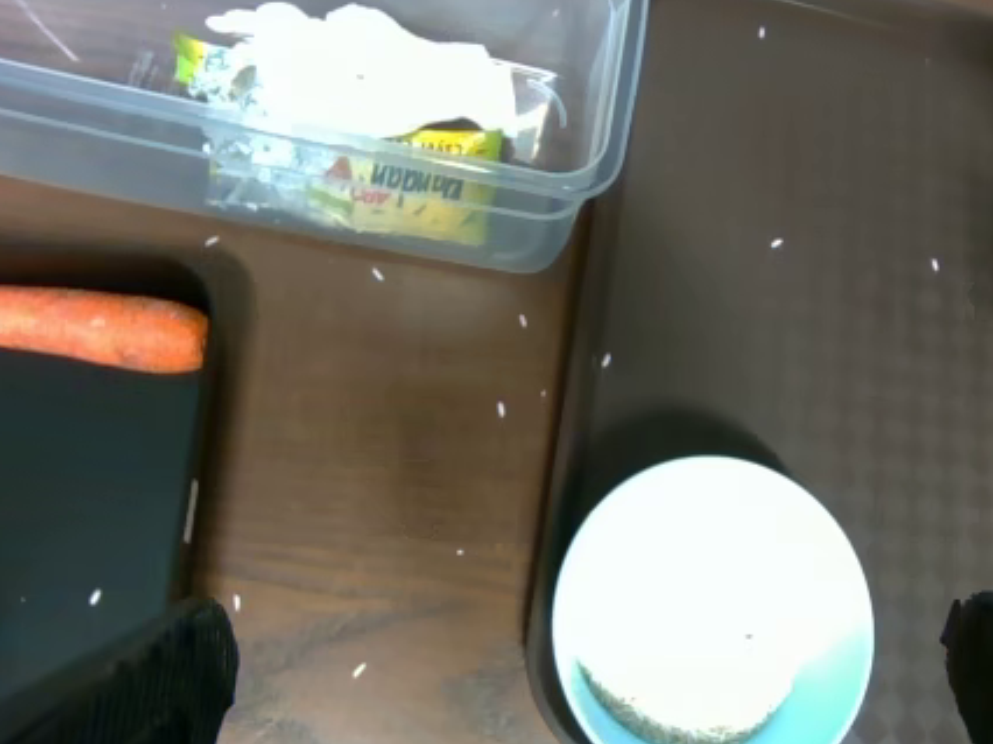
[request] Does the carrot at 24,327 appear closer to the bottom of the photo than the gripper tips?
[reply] No.
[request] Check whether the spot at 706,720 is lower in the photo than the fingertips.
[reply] Yes.
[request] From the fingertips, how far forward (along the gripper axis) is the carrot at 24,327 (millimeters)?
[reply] Close to 190 millimeters.
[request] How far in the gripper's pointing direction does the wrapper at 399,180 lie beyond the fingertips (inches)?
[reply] It's 8.1 inches.
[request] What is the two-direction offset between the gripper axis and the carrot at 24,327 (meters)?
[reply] You'd move 0.216 meters left and 0.040 meters down.
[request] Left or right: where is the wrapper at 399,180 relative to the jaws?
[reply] I'm going with left.
